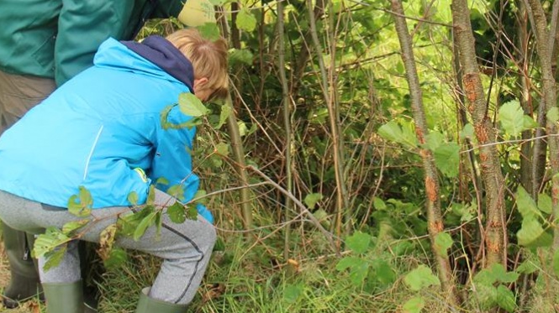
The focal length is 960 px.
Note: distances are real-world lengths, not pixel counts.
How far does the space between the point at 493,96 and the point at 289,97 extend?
2.62 feet

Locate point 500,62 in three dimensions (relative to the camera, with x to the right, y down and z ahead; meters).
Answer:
(0.83, -0.35, 3.55)

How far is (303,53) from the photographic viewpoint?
151 inches

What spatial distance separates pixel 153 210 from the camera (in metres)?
2.54

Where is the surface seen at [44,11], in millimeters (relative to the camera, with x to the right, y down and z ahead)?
(-737, -457, 3047)

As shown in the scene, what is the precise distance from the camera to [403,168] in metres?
4.06

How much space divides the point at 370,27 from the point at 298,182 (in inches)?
27.0

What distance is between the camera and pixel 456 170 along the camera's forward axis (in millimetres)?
2258

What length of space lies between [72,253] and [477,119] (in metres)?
1.32

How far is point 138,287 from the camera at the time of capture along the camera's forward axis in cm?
346

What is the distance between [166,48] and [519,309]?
138cm

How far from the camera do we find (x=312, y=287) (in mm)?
3312

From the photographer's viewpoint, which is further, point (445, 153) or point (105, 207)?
point (105, 207)

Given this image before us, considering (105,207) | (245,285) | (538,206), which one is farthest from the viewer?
(245,285)

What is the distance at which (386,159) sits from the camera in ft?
13.1

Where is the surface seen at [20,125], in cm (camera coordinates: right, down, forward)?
(-75, -9, 283)

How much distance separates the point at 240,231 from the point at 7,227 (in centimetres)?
96

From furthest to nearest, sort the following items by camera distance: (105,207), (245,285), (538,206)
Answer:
(245,285) → (105,207) → (538,206)

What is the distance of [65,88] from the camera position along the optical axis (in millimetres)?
2849

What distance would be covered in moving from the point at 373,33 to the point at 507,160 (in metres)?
0.78

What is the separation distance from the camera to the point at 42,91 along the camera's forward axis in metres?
3.22

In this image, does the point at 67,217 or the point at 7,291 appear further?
the point at 7,291
